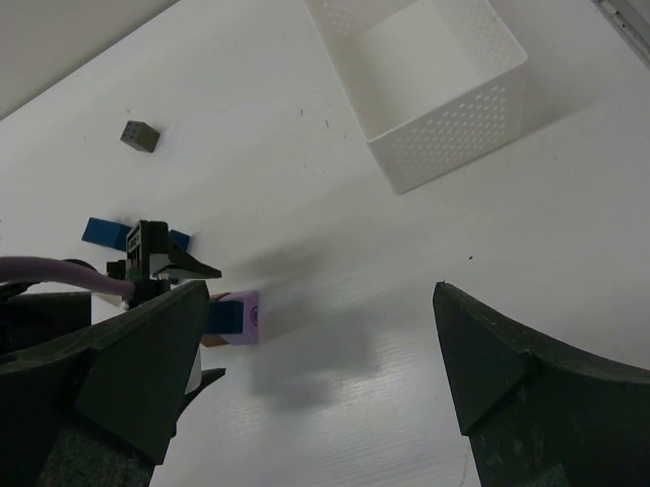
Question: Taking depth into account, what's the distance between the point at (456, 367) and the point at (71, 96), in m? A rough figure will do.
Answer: ~0.71 metres

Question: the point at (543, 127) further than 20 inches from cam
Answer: no

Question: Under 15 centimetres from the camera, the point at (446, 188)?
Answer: no

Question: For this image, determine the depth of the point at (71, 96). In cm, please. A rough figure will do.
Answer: ~61 centimetres

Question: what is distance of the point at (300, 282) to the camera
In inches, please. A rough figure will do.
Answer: ~15 inches

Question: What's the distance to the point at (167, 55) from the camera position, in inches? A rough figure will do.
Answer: ~22 inches

